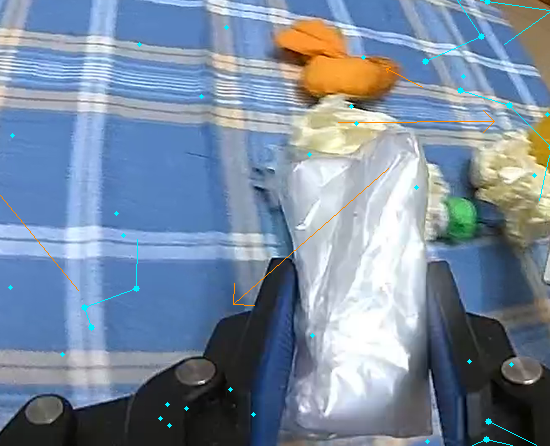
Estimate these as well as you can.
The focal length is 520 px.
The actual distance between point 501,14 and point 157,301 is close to 0.405 metres.
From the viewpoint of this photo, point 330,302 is 0.108 metres away.
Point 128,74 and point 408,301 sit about 0.178 metres from each other.
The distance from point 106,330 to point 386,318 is 0.107 metres.
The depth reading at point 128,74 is 0.229 metres.
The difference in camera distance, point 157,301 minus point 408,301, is 0.077 metres.
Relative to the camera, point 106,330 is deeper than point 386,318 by 0.067 metres.
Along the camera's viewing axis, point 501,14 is 0.413 metres out.
